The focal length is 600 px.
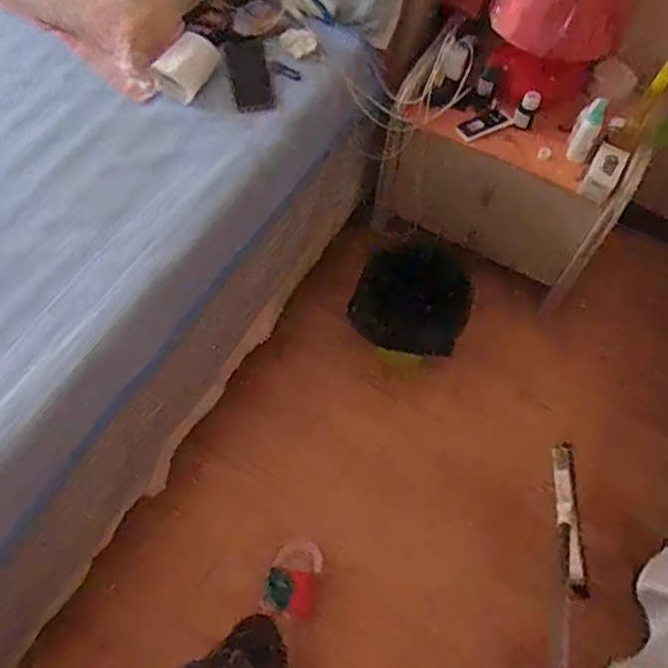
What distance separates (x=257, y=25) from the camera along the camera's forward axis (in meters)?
1.164

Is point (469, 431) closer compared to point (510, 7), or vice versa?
point (510, 7)

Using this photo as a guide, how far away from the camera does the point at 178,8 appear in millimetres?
1126

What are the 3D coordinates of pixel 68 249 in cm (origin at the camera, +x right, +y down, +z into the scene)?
(-45.6, -14.6, 102.6)

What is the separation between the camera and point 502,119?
1.274 metres

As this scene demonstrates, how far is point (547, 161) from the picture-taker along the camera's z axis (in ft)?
4.004

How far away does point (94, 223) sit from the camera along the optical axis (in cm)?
104.5

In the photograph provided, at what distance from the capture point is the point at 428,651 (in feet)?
4.264

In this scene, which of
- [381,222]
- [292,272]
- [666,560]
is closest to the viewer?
[666,560]

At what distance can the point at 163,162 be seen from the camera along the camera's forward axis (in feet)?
3.641

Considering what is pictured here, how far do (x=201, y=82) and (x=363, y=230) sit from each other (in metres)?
0.527

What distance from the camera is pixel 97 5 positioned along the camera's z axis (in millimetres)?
1095

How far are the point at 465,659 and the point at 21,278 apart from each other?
3.803 ft

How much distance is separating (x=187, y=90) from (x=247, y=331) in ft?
1.568

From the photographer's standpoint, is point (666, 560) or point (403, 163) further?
point (403, 163)

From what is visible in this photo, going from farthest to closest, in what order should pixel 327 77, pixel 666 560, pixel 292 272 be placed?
1. pixel 292 272
2. pixel 327 77
3. pixel 666 560

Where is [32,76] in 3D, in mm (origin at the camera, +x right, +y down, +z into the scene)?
(-563, -481, 1115)

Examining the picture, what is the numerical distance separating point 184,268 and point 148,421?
1.023ft

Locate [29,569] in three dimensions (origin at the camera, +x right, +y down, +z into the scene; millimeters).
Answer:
(-542, 418, 1063)

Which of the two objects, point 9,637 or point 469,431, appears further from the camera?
point 469,431

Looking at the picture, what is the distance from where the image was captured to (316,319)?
1.497 meters

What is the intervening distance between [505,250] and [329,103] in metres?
0.553

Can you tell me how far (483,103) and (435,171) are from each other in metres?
0.187
